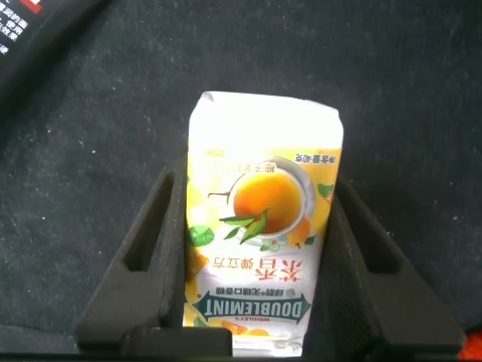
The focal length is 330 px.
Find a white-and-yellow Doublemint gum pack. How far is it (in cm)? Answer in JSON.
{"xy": [264, 139], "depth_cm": 8.4}
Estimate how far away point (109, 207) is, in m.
0.131
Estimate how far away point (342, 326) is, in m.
0.084
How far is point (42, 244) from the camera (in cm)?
13.7
